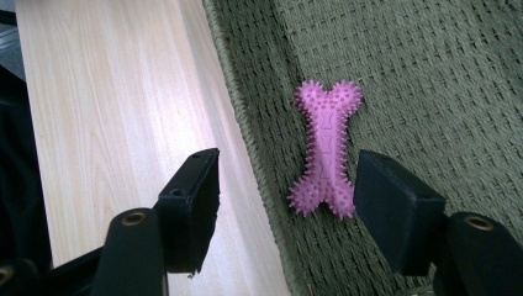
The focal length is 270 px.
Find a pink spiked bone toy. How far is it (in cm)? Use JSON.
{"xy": [327, 107], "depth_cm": 22.7}
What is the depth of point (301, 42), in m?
0.27
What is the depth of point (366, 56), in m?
0.26
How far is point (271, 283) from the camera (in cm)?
23.9
